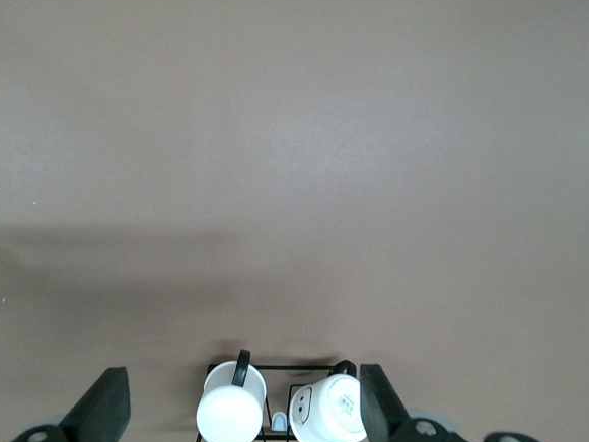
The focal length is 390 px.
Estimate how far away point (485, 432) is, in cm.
67.8
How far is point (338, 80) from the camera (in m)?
0.598
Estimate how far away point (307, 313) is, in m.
0.648
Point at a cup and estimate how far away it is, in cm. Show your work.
Position in the image: (231, 404)
Edges: (202, 395), (263, 404)
Size in the image = sqrt((263 - 202)**2 + (404 - 395)**2) = 62 px
Real size ~ 8.2 cm
Distance = focal length * real size / size in the image = 390 * 8.2 / 62 = 51.6 cm
